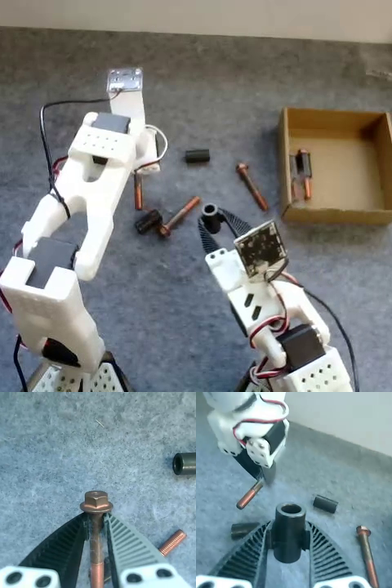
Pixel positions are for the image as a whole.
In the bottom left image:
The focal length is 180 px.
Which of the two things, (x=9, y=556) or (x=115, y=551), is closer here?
(x=115, y=551)

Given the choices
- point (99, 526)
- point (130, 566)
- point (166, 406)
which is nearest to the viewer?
point (130, 566)

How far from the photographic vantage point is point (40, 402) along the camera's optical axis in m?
0.146

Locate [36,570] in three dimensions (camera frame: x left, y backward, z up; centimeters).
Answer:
(2.5, -7.4, -3.2)

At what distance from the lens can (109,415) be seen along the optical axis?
0.492 feet

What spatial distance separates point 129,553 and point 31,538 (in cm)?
10.7

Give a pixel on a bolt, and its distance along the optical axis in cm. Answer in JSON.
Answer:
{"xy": [96, 501], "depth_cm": 11.5}

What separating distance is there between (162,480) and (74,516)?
0.272ft

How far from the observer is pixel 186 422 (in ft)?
0.502

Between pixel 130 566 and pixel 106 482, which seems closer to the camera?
pixel 130 566

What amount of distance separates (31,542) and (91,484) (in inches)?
2.95

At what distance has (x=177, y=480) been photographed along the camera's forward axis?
0.526 feet

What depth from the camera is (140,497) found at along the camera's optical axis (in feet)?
0.531

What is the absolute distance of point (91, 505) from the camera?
4.62 inches

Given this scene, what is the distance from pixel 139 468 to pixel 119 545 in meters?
0.083

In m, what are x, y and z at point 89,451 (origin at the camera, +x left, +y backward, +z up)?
(0.007, -0.154, 0.032)

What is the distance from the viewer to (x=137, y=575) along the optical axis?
0.074m

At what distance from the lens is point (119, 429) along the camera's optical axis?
0.498 ft
